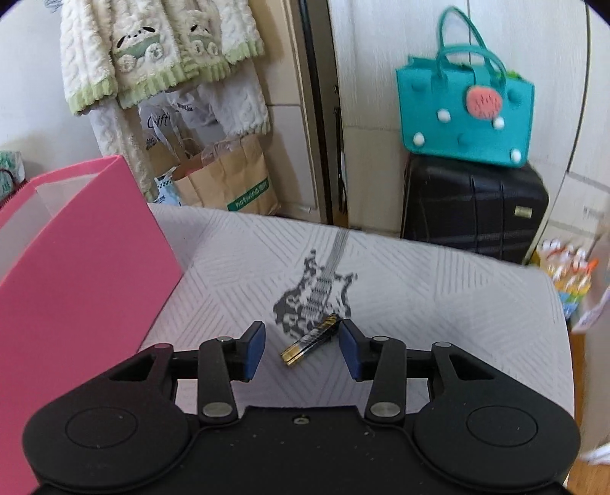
What's the range from the camera to the white patterned cloth at (439, 305)? Answer in cm. Digits only.

17.4

In this picture, how far from the camera is the teal felt bag at (463, 110)? Answer in cm. Digits only.

45.1

Is it pixel (191, 108) or the black suitcase at (473, 206) that's closer to the camera?

black suitcase at (473, 206)

What's the distance to the hanging fleece garment at (153, 57) from the camera position? Answer in cm. Digits only.

49.3

